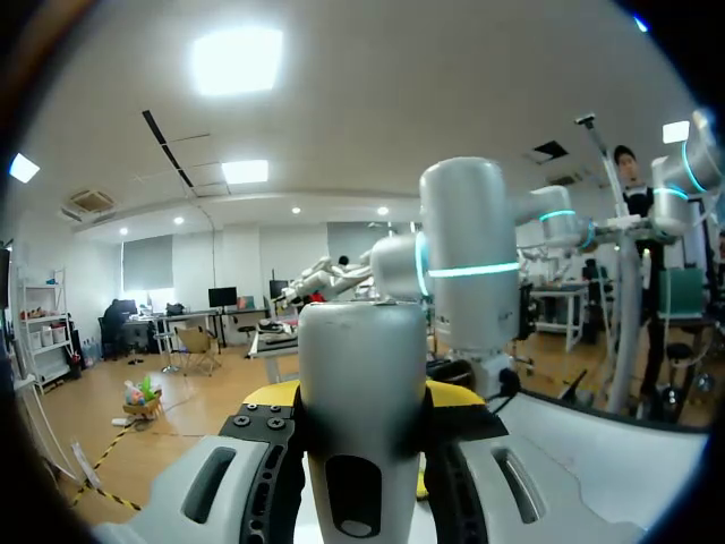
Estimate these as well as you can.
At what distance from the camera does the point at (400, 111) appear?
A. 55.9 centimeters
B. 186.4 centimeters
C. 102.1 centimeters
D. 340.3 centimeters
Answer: B
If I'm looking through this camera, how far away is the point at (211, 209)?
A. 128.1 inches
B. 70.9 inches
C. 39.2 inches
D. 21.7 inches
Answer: A
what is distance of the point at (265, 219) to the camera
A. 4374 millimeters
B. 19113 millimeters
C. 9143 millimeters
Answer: A
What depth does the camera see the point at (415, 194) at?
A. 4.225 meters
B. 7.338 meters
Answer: A
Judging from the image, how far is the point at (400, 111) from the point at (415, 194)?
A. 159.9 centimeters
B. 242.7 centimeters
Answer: B
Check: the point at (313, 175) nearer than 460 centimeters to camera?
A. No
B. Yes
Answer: B
